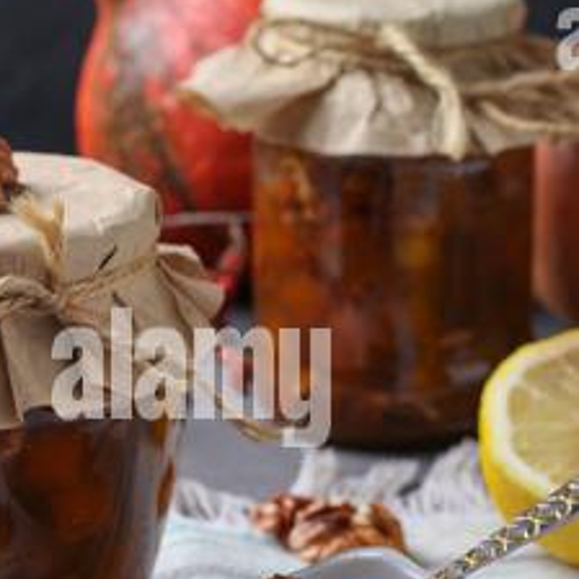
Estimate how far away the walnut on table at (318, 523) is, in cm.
90.0
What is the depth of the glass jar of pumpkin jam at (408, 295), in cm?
98.4
